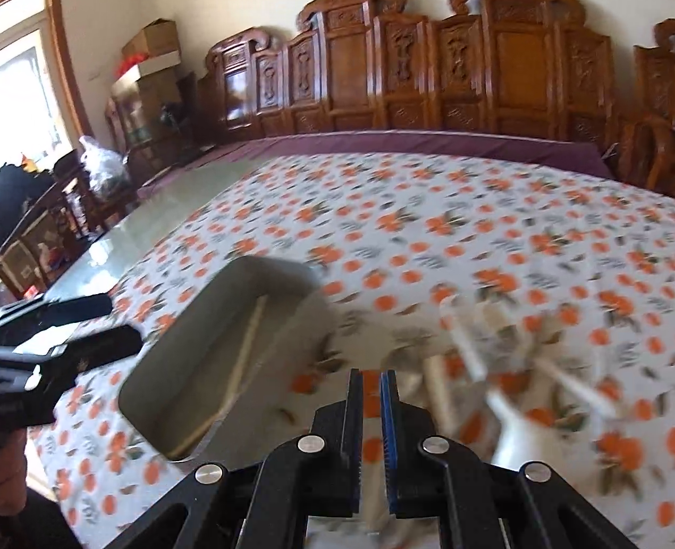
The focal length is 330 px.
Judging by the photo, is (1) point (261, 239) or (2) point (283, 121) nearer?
(1) point (261, 239)

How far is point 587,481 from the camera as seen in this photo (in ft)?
0.459

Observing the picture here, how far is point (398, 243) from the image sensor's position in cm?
39.5

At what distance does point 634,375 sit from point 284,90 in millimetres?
1683

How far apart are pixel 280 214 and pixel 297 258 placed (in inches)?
5.69

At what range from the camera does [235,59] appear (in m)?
1.478

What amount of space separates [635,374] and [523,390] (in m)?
0.116

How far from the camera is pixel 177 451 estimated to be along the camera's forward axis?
0.230 metres

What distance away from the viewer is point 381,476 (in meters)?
0.191

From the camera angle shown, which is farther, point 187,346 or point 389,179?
point 389,179

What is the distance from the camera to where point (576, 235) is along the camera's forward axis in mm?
339

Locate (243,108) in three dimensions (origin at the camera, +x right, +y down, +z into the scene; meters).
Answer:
(-0.534, -0.919, 1.603)

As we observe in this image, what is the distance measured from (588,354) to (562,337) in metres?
0.030

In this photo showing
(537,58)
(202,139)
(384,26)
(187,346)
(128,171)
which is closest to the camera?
(187,346)

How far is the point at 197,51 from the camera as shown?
1587mm

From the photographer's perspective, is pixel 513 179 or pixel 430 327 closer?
pixel 430 327

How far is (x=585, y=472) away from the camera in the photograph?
14.6cm

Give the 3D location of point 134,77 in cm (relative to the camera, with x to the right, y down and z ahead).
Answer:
(-122.9, -118.0, 140.0)

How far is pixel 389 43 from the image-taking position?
3.558 feet

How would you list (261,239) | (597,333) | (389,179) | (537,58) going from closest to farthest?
(597,333) < (261,239) < (389,179) < (537,58)

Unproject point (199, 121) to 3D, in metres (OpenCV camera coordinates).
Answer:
(-0.908, -0.995, 1.819)

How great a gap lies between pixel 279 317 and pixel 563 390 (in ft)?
0.905

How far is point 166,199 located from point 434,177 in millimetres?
701
